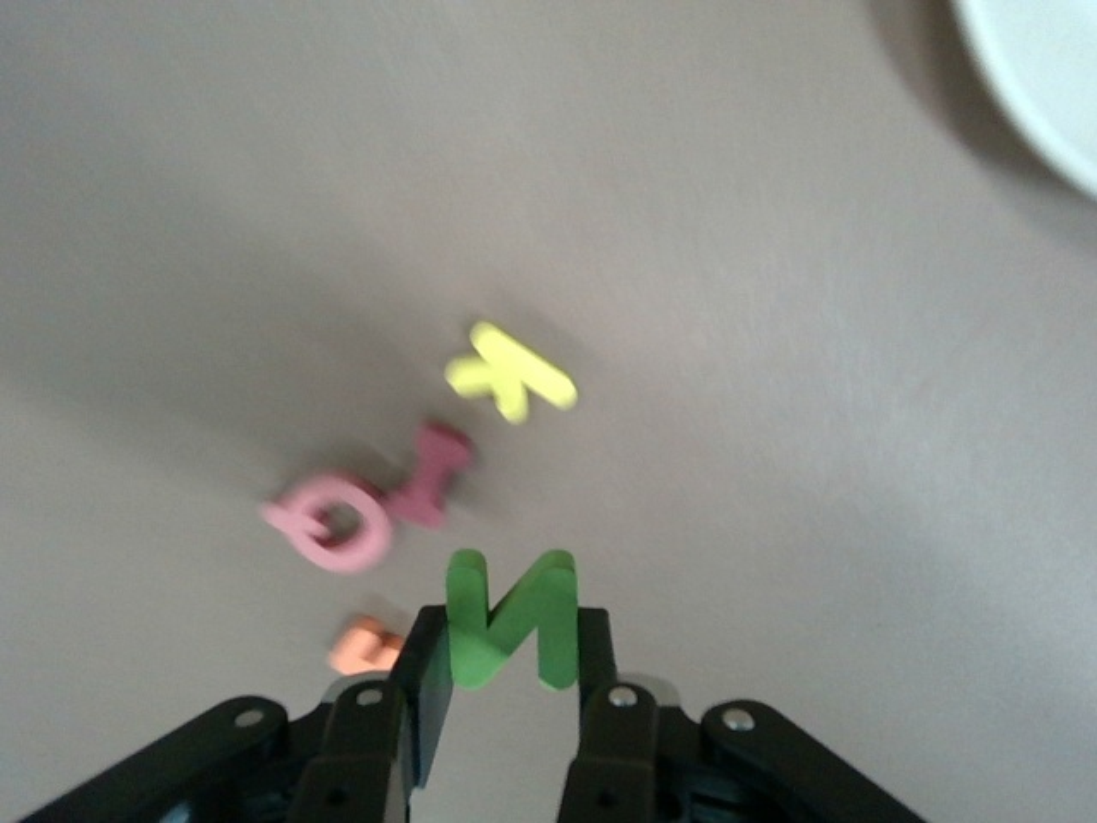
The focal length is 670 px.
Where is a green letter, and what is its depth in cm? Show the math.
Pixel: (542, 600)
Edges: (448, 618), (576, 618)
Span in the image = 576 - 448 = 128 px
Actual span ≈ 2.8 cm
Depth = focal length · actual span / span in the image = 670 · 2.8 / 128 = 14.7 cm
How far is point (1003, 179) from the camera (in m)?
0.190
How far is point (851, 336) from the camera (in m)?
0.204
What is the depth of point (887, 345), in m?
0.206
